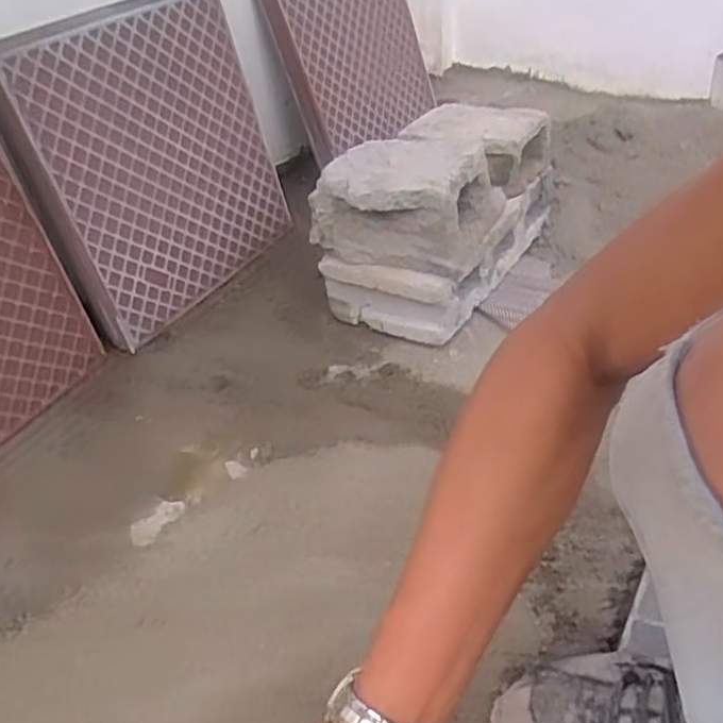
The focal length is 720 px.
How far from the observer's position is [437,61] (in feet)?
5.255

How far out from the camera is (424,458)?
2.631 feet

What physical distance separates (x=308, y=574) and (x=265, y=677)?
8.7cm

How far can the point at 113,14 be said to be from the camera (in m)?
0.876

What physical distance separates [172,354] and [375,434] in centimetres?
31.3

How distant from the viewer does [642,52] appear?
158.4cm

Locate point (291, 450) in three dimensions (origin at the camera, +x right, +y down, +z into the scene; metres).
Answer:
(-0.079, 0.101, 0.823)

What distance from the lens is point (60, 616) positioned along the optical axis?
2.214 ft

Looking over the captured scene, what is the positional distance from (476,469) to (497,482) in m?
0.012

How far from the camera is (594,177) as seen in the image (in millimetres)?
1134

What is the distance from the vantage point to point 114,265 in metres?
0.929

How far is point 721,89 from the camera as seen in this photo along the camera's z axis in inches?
46.50

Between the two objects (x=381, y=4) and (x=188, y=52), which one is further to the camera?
(x=381, y=4)

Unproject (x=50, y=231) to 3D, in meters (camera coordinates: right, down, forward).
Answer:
(-0.368, -0.154, 0.865)

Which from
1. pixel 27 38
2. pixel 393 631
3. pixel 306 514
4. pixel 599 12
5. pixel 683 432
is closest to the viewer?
pixel 683 432

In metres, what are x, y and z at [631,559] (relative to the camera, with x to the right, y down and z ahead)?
(0.255, 0.187, 0.678)

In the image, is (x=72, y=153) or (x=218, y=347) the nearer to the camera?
(x=72, y=153)

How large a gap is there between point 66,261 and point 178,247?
0.156 m

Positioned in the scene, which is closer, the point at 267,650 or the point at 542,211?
the point at 267,650

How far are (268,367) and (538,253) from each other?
45.7 centimetres

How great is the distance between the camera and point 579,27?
1529mm

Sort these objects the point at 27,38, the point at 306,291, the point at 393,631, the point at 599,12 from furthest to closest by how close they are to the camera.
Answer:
1. the point at 599,12
2. the point at 306,291
3. the point at 27,38
4. the point at 393,631

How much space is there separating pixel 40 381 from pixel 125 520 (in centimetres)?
23.6
